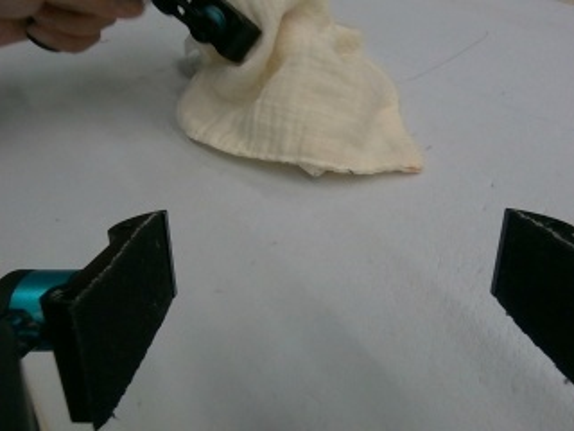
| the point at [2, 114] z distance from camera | 28 cm |
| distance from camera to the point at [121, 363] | 7 cm |
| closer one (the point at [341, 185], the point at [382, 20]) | the point at [341, 185] |
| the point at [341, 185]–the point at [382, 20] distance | 22 cm |
